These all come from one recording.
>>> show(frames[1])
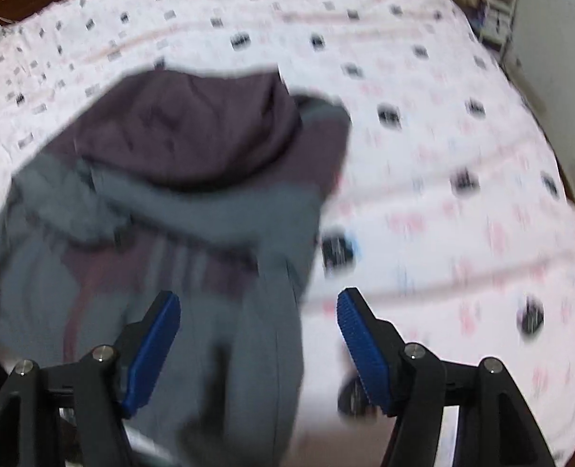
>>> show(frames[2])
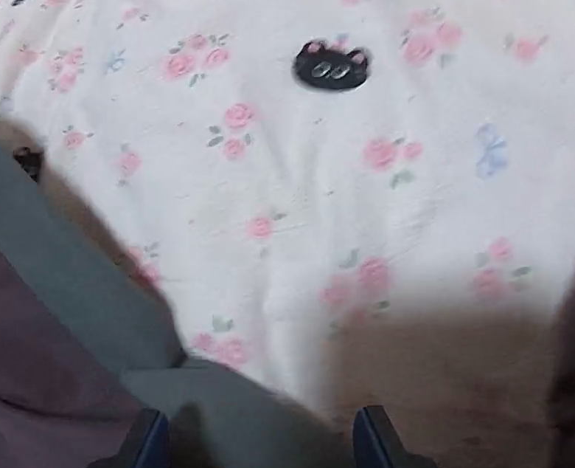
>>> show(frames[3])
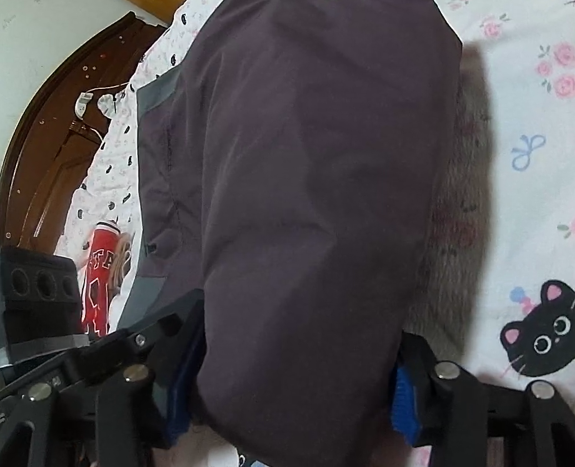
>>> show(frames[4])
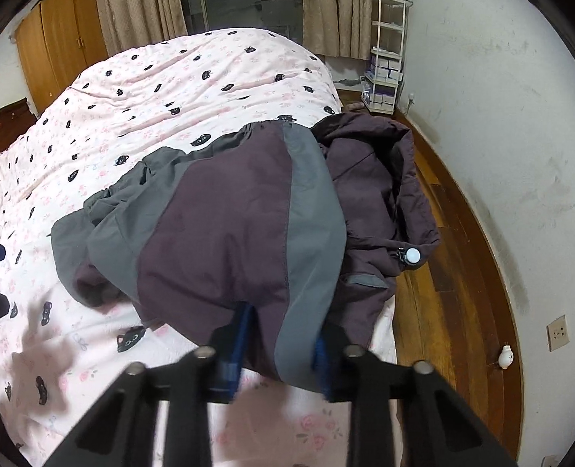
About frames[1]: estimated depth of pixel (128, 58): 429 mm
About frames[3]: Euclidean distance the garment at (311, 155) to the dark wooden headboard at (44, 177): 1606 mm
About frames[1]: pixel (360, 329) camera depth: 89 mm
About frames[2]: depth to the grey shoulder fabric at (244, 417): 135 mm
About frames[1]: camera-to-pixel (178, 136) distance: 235 mm
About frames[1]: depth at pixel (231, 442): 136 mm
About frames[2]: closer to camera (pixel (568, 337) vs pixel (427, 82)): pixel (568, 337)
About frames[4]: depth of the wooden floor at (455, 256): 757 mm
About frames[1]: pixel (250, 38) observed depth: 419 mm
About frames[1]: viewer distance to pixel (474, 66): 363 mm
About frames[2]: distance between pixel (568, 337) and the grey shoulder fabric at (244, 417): 109 mm
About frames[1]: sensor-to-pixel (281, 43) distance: 406 mm
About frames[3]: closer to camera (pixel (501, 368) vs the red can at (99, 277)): pixel (501, 368)
